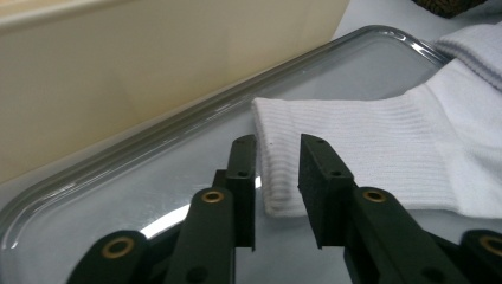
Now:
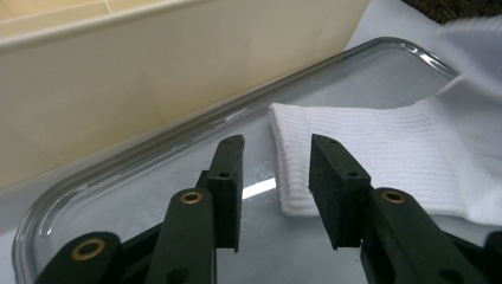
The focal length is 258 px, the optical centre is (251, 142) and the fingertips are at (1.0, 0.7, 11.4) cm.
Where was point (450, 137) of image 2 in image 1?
[441, 128]
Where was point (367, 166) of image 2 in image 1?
[355, 161]
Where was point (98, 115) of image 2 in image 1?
[65, 117]
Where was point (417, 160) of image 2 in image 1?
[406, 153]
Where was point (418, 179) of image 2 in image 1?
[408, 173]
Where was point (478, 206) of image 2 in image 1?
[470, 199]
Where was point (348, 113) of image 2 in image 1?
[335, 105]
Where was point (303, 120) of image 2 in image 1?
[288, 114]
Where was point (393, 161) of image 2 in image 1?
[382, 155]
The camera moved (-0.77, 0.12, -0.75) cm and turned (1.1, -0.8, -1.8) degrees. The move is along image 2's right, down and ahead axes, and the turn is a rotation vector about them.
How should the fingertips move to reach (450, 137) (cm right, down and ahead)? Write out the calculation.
Match in image 1: (441, 128)
Lens distortion: small
Without the rotation = (441, 128) rotated by (-1.1, 0.8, 1.8) degrees = (447, 139)
Parallax in x = 447 - 450 = -3 px, too small to triangulate
Depth ≈ 15.6 cm
Right of the camera ≈ 12.2 cm
Down from the camera ≈ -0.3 cm
Offset = (right, down, depth) - fingertips = (12.2, -0.3, 15.6) - (1.0, 0.7, 11.4) = (11.2, -1.0, 4.2) cm
Between the fingers? no
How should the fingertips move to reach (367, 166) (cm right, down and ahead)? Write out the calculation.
Match in image 1: (355, 161)
Lens distortion: small
Without the rotation = (355, 161) rotated by (-1.1, 0.8, 1.8) degrees = (359, 169)
Parallax in x = 359 - 367 = -8 px, too small to triangulate
Depth ≈ 13.9 cm
Right of the camera = (x - centre x) × depth / focal length = (367 - 251) × 13.9 / 258 = 6.2 cm
Down from the camera = (y - centre y) × depth / focal length = (166 - 142) × 13.9 / 258 = 1.3 cm
Offset = (right, down, depth) - fingertips = (6.2, 1.3, 13.9) - (1.0, 0.7, 11.4) = (5.2, 0.6, 2.5) cm
Between the fingers? no
